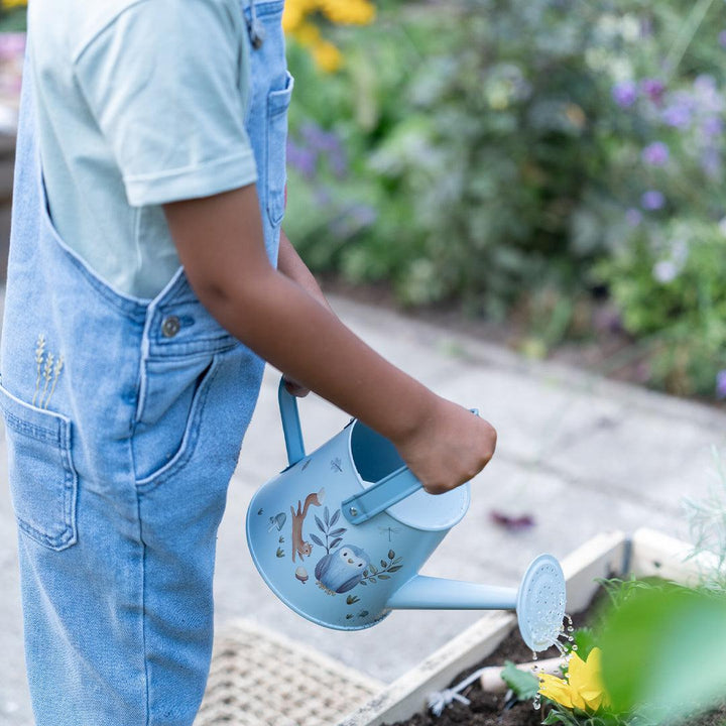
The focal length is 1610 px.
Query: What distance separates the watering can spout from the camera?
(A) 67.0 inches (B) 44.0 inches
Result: B
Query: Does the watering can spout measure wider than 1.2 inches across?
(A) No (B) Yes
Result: A
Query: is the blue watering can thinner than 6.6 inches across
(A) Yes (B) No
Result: A
